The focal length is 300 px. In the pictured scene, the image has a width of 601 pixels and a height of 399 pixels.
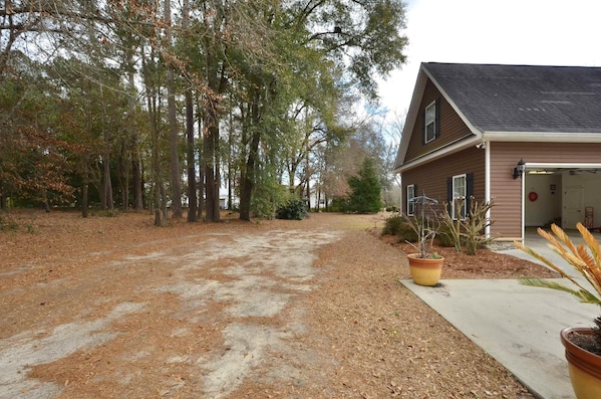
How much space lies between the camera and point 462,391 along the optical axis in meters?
2.20

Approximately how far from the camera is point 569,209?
11.4 meters

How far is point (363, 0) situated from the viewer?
44.0ft

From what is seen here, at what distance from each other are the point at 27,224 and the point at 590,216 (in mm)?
20774

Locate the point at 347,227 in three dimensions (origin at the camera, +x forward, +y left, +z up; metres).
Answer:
(15.78, -2.47, -1.48)

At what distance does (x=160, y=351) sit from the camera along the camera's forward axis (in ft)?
9.20

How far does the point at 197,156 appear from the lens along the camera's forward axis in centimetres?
1750

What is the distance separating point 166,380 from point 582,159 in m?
10.3

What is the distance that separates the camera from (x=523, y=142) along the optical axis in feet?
25.4

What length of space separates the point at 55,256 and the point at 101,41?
476 cm

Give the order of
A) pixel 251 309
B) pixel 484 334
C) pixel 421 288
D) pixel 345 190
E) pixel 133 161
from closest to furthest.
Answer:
pixel 484 334 < pixel 251 309 < pixel 421 288 < pixel 133 161 < pixel 345 190

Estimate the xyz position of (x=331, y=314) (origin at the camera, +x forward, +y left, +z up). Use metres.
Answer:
(3.69, -0.38, -1.40)

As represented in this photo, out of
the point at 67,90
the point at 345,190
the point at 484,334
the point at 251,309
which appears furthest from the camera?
the point at 345,190

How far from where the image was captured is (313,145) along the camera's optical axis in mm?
24100

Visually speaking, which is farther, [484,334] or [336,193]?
[336,193]

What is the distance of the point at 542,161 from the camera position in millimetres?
7766

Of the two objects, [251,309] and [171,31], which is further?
[171,31]

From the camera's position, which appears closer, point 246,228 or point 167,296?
point 167,296

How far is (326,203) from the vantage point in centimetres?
3432

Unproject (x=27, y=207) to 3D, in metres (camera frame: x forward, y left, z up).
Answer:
(23.17, 20.47, -0.62)

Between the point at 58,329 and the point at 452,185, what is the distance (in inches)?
387

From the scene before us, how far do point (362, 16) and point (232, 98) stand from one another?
23.0ft

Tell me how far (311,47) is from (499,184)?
399 inches
